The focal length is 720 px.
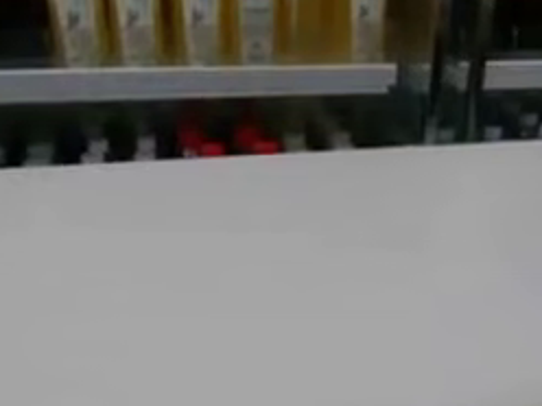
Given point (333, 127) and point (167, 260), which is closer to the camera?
point (167, 260)

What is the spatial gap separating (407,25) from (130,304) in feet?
2.378

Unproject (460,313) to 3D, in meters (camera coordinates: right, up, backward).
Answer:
(0.082, -0.048, -0.304)

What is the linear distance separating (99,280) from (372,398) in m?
0.139

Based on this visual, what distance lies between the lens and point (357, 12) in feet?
3.156

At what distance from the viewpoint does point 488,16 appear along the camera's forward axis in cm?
89.1

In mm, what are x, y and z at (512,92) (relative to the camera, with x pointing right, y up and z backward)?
(414, 188, -1224)

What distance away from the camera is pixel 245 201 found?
0.404 m

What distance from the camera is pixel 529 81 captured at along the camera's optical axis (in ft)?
3.322

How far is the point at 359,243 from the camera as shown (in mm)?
360

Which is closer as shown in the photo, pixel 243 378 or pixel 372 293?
pixel 243 378

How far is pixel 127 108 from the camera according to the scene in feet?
3.656

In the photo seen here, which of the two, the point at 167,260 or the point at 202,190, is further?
the point at 202,190

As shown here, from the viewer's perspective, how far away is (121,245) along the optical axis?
35.8 cm

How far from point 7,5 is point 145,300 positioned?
68.5cm

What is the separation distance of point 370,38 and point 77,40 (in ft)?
1.203

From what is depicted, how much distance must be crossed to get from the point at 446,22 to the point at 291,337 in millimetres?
685

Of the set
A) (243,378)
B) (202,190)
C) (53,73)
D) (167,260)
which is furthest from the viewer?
(53,73)

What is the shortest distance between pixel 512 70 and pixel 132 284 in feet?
2.658

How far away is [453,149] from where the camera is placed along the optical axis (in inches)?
19.14

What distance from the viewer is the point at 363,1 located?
0.960 meters

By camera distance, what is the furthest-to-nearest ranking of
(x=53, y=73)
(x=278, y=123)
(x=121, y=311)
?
(x=278, y=123) > (x=53, y=73) > (x=121, y=311)

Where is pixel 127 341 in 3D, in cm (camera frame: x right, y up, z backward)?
(-5.5, -5.4, -28.4)
